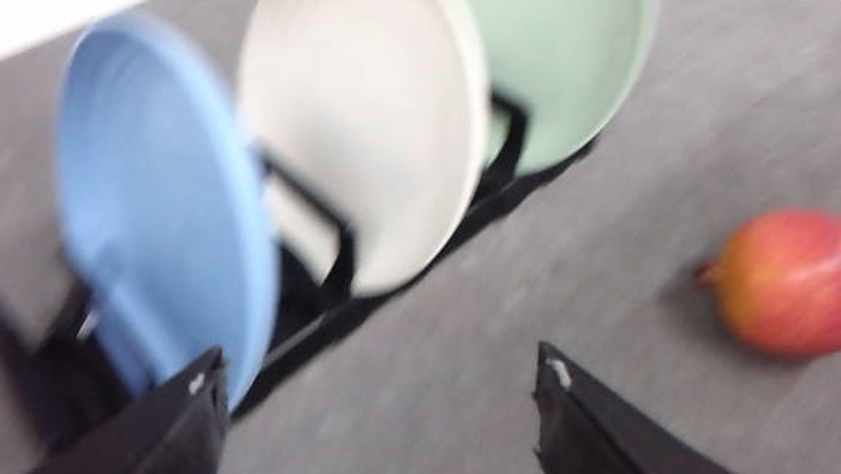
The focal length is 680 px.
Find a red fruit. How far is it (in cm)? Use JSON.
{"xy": [773, 278], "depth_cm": 36.1}
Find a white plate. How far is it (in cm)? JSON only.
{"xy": [365, 81], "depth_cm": 42.4}
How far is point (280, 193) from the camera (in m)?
0.46
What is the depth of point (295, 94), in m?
0.46
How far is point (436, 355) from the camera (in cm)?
40.7
